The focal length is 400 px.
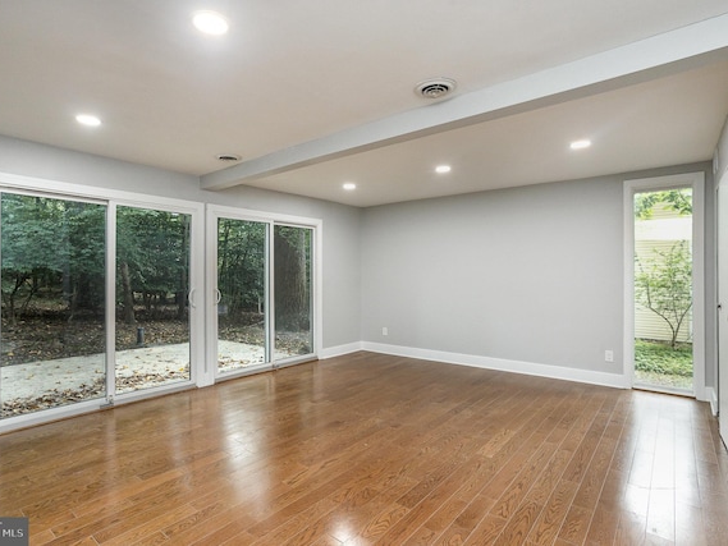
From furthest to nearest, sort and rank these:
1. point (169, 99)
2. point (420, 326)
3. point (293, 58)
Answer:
point (420, 326), point (169, 99), point (293, 58)

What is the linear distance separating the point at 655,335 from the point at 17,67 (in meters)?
5.98

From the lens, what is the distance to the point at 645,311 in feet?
15.2

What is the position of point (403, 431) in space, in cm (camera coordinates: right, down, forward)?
(32, 131, 331)

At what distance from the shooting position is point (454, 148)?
3633 millimetres

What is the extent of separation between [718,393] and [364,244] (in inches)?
187

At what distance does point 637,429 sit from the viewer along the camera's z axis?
11.2 feet

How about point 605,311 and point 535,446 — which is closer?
point 535,446

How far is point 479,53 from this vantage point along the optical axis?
6.83ft

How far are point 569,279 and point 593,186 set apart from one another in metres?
1.13

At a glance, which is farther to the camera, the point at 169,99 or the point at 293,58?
the point at 169,99

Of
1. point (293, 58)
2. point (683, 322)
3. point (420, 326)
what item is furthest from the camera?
point (420, 326)

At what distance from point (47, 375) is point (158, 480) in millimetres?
1929

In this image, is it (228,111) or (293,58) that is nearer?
(293,58)

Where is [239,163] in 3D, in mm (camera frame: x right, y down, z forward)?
(-1284, -1135, 4087)

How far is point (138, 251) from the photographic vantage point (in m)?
4.10

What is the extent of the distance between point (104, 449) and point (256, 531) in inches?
65.2

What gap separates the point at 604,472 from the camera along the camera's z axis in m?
2.65

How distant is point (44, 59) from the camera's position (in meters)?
2.05

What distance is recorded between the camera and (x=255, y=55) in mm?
2062

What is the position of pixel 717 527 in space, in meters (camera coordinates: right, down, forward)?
(1.79, 1.29, 2.10)

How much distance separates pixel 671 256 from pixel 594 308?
93 centimetres

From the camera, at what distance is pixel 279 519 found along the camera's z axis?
2.09 m
